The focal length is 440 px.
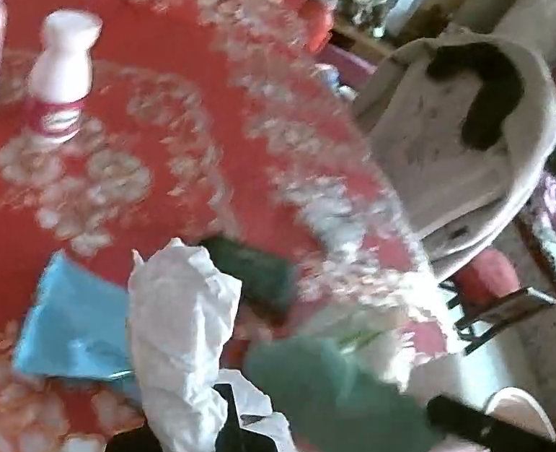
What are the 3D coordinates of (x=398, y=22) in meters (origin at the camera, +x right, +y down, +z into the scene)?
(0.975, -1.560, 3.085)

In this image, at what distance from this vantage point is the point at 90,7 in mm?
533

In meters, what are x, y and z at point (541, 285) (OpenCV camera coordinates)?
(1.486, 0.261, 2.144)

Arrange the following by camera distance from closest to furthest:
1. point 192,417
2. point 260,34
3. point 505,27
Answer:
point 192,417, point 260,34, point 505,27

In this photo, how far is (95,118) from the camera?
0.379m

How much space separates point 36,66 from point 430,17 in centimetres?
350.9

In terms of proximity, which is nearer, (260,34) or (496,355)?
(260,34)

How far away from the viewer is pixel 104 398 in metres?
0.227

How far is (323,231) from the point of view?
1.360 ft

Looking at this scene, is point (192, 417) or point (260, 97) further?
point (260, 97)

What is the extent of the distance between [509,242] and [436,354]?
2295 mm

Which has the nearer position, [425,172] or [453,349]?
[453,349]

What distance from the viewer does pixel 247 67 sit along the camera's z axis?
0.606 meters

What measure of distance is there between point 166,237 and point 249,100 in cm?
27.3

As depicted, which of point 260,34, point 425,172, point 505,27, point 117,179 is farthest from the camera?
point 505,27

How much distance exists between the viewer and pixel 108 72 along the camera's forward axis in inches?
17.35

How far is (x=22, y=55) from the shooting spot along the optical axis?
39.3cm

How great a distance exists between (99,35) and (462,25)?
354.3 centimetres

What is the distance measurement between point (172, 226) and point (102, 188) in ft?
0.210

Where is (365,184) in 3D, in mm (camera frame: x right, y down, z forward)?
(111, -53, 553)

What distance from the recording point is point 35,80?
0.954 feet

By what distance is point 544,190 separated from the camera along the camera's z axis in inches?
91.30

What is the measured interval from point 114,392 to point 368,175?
43.3 cm
